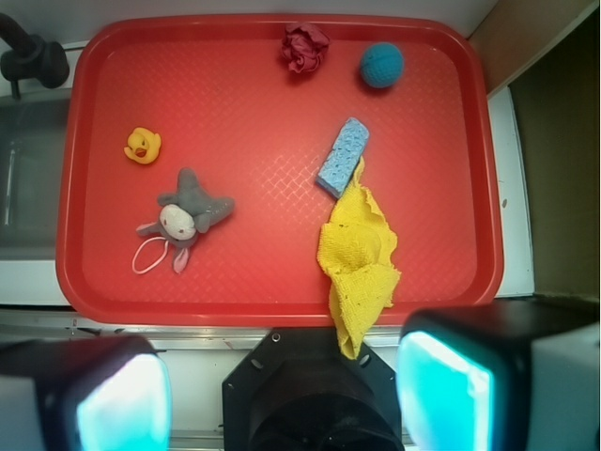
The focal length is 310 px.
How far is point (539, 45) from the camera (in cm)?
22.7
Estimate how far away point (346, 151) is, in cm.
27.8
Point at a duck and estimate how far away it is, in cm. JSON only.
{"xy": [142, 145], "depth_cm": 27.6}
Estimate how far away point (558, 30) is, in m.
0.204
